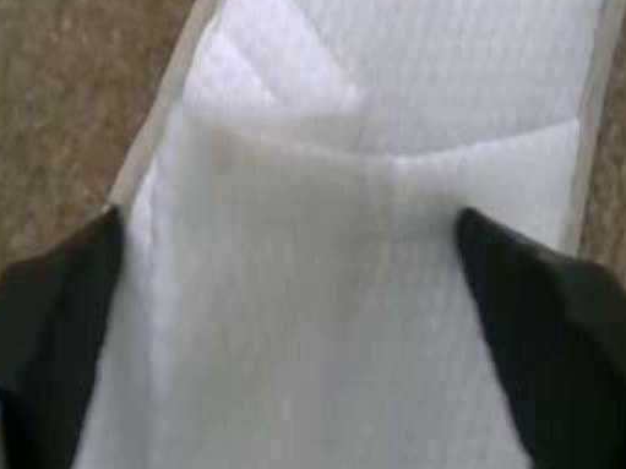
Q: What's the depth of pixel column 423, row 26 in this frame in cm? Reply in plain English.
A: The scene depth at pixel column 423, row 26 is 14.5 centimeters.
Q: What distance is pixel column 423, row 426 from the camera at in cm? Reply in plain English.
A: From where the picture was taken, pixel column 423, row 426 is about 13.8 centimeters away.
Q: If I'm looking through this camera, how far away is pixel column 85, row 184 in cm? Reply in plain English.
A: The distance between the lens and pixel column 85, row 184 is 12.2 centimeters.
Q: Would you say pixel column 493, row 165 or pixel column 108, row 36 is farther from the camera? Reply in plain English.
A: In terms of distance to the camera, between pixel column 493, row 165 and pixel column 108, row 36 the larger belongs to pixel column 493, row 165.
Q: Can you measure pixel column 108, row 36 to pixel column 517, row 202 in cm? Reply in plain English.
A: The real-world distance between pixel column 108, row 36 and pixel column 517, row 202 is approximately 10.1 centimeters.
Q: Length of the straight line joining pixel column 412, row 437 and pixel column 423, row 26 in cm? Reply in plain English.
A: Between pixel column 412, row 437 and pixel column 423, row 26, the distance is 7.3 centimeters.
